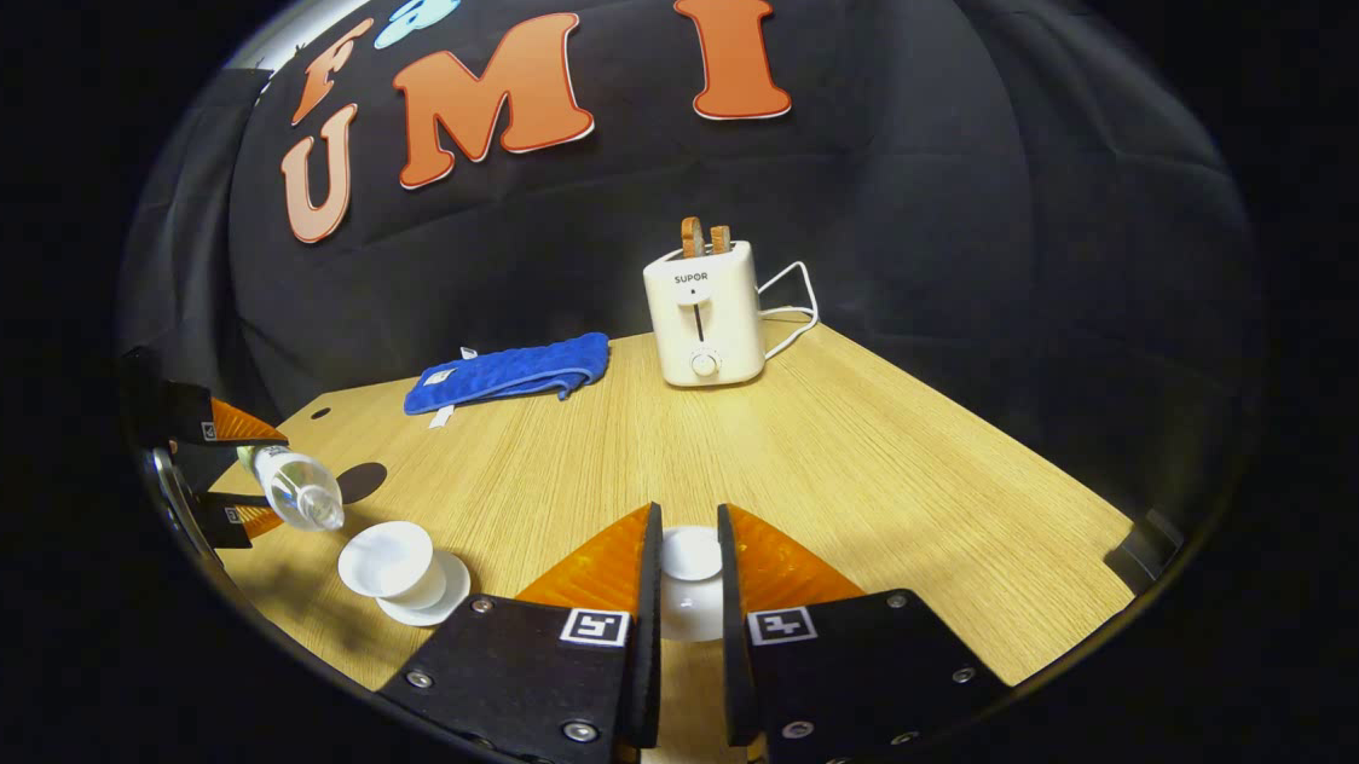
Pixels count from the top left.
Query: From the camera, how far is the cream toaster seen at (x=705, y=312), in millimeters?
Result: 413mm or so.
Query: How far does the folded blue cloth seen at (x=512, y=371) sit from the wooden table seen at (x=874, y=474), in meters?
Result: Best guess: 0.497m.
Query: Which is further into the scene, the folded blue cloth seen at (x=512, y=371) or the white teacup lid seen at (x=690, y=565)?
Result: It would be the folded blue cloth.
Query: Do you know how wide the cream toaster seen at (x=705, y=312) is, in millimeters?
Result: About 120mm.
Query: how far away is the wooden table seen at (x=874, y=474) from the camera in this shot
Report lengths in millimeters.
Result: 241mm, roughly.
